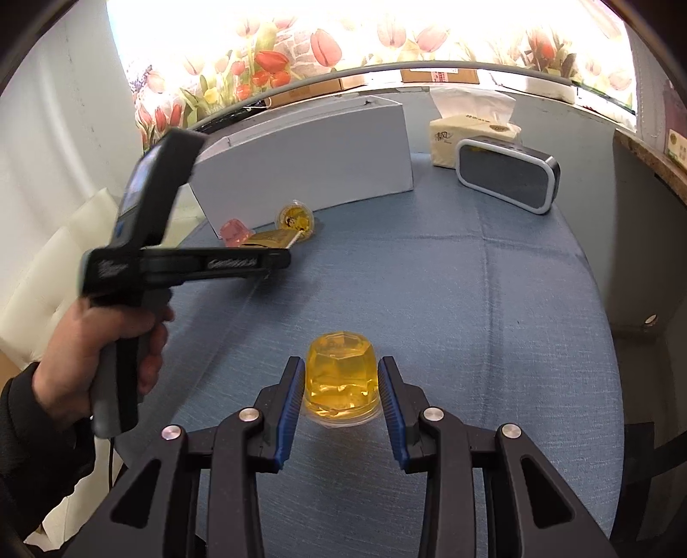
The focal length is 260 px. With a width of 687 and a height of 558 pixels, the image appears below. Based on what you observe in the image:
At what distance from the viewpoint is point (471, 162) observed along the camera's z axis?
276 millimetres

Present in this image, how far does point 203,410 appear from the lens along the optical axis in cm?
17.1

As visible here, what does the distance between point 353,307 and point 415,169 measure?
0.943ft

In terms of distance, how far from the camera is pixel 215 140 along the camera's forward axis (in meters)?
0.65

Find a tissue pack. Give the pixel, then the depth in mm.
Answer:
(469, 131), 285 mm

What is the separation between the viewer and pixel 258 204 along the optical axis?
32.0cm

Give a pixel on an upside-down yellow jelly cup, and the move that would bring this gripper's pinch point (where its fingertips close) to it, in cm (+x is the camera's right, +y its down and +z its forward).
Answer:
(342, 377), offset (0.0, -0.2, -2.2)

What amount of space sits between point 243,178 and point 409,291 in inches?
9.52

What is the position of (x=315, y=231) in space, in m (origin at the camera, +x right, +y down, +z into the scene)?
(-0.027, -0.075, 0.300)

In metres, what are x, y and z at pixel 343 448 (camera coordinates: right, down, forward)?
(0.003, 0.090, 0.138)

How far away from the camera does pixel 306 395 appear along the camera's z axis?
0.11m

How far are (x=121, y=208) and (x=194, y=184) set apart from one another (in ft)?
0.62

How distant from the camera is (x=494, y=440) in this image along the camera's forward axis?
0.07m

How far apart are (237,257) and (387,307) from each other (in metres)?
0.12

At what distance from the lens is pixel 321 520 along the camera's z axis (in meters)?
0.11

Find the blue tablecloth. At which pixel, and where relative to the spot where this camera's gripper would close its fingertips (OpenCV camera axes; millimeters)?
(472, 322), offset (95, -18, 44)

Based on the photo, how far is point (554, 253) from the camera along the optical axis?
19.5 centimetres

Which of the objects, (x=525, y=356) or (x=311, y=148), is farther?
(x=311, y=148)

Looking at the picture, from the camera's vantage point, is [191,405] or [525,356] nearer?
[525,356]
